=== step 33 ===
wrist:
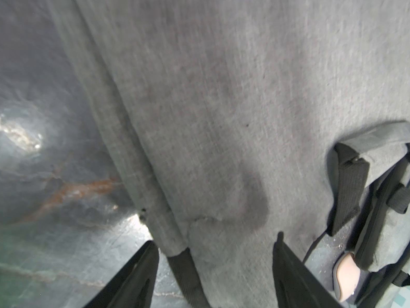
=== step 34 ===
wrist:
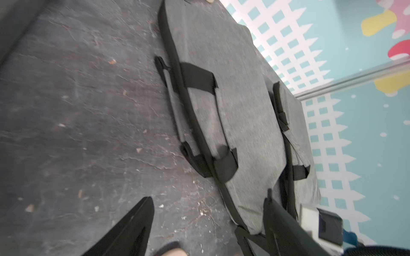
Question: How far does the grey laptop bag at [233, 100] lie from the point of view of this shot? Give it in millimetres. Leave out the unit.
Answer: 286

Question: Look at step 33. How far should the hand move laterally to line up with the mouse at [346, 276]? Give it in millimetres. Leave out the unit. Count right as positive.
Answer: 235

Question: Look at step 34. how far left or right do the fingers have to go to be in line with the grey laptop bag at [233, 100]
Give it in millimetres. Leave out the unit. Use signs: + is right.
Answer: 54

